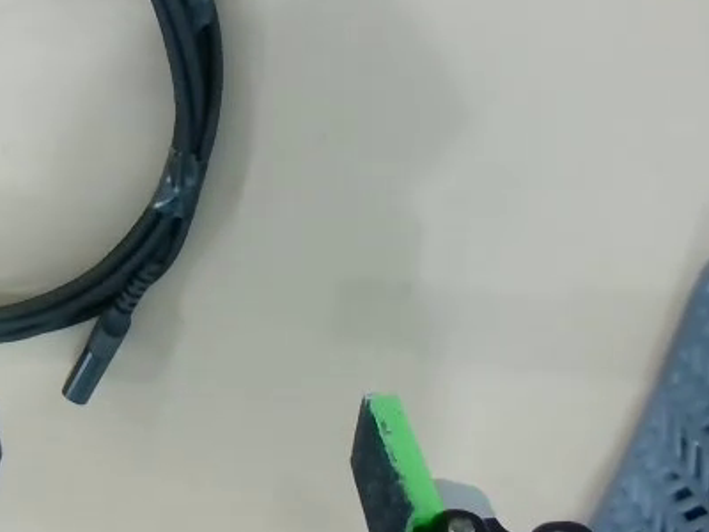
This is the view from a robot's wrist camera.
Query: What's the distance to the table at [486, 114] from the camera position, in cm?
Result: 21.0 cm.
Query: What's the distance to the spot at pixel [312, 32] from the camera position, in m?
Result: 0.191 m.
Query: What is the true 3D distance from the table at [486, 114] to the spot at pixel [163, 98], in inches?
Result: 4.2 in.
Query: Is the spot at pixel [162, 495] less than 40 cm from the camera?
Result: Yep.
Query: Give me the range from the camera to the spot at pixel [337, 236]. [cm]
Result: 21.5 cm.
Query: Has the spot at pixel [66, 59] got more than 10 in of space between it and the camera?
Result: Nope.
